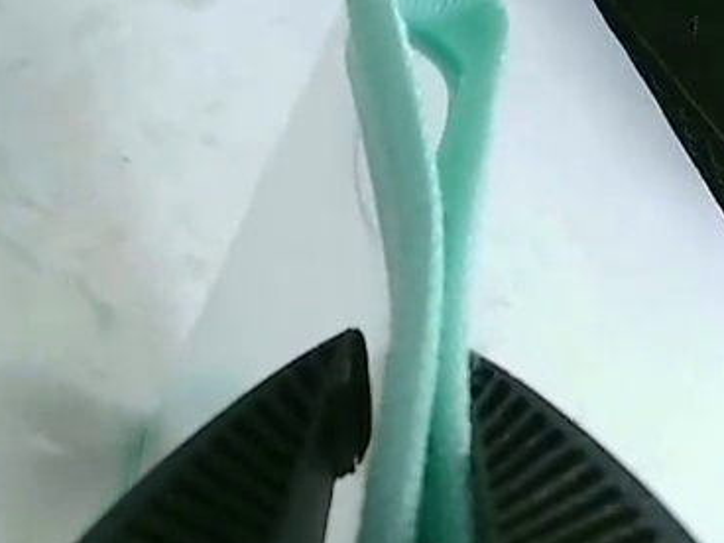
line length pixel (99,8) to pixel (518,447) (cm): 27.6
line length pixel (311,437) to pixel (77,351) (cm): 19.2
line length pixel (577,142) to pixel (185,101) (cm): 20.2
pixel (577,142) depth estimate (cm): 44.2
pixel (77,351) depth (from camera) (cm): 29.3
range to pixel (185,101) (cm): 34.0
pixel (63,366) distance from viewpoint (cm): 28.9
